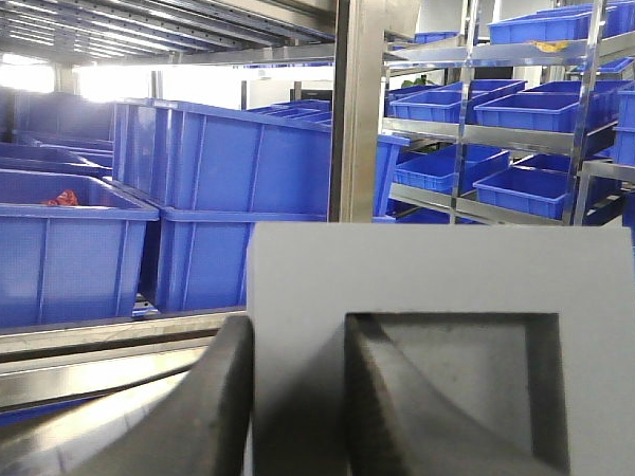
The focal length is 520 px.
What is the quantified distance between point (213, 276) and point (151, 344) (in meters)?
0.156

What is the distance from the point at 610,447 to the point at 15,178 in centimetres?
103.0

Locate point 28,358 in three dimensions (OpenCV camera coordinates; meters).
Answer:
(-0.359, 0.149, 0.646)

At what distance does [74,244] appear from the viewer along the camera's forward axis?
27.23 inches

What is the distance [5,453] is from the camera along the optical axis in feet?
1.772

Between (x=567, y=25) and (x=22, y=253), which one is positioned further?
(x=567, y=25)

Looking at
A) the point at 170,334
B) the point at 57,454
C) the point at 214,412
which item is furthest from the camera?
the point at 170,334

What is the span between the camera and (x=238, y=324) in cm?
10.9

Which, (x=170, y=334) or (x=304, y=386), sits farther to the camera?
(x=170, y=334)

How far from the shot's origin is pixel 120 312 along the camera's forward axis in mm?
753

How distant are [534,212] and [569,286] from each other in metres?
2.722

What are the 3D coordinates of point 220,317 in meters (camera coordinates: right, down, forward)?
(-0.148, 0.123, 0.802)

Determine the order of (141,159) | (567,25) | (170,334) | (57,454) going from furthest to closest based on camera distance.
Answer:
(567,25), (141,159), (170,334), (57,454)

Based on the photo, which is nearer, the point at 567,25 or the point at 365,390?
the point at 365,390

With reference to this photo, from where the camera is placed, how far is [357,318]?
0.115 m

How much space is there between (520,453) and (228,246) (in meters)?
0.787

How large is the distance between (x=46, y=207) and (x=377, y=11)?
55.8 cm

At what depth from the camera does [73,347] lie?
67.9 centimetres

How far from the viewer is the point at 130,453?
6.7 centimetres

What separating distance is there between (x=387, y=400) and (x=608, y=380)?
0.201 ft

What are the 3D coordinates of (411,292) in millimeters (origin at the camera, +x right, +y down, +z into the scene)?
(20, 12, 115)

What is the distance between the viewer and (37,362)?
628mm

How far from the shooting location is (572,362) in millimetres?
117
